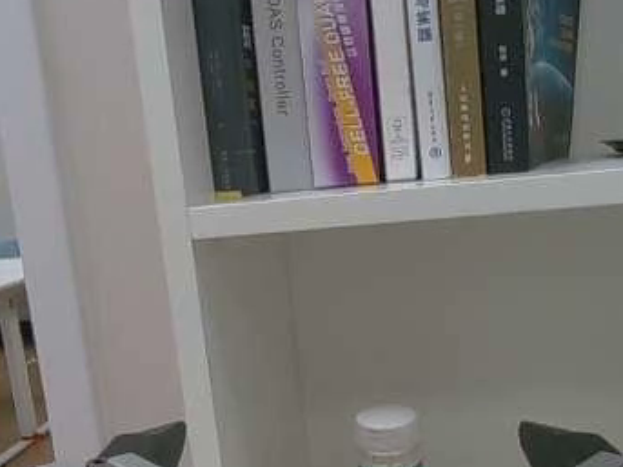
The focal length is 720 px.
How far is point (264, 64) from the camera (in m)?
0.445
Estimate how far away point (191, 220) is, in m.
0.392
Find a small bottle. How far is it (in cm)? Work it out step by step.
Location: (384, 433)
Opposite edges: (361, 454), (420, 449)
Apparent size = √((420 - 361)² + (454 - 449)²) = 59 px
Actual size ≈ 3.6 cm
Depth = focal length × actual size / apparent size = 720 × 3.6 / 59 = 43.9 cm
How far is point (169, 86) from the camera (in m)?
0.382
